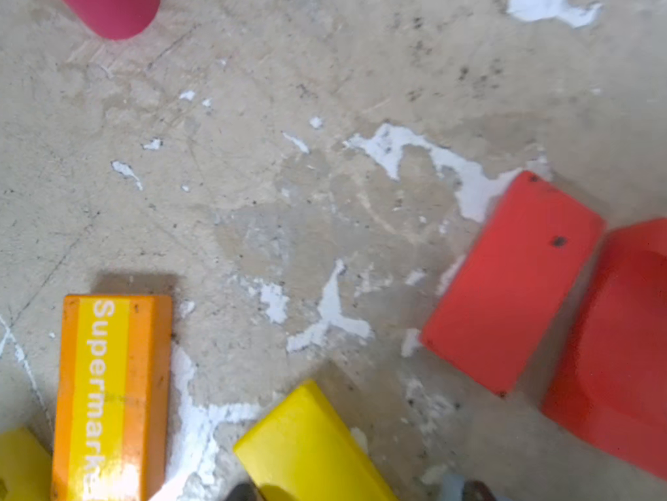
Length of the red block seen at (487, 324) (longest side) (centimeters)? I'd put the red block seen at (487, 324) at 6 cm.
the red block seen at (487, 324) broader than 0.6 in Yes
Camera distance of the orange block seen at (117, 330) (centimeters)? Depth: 13 cm.
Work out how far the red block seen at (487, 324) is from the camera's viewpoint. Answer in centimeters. Roughly 13 cm.
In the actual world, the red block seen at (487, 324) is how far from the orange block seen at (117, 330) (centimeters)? 11 cm
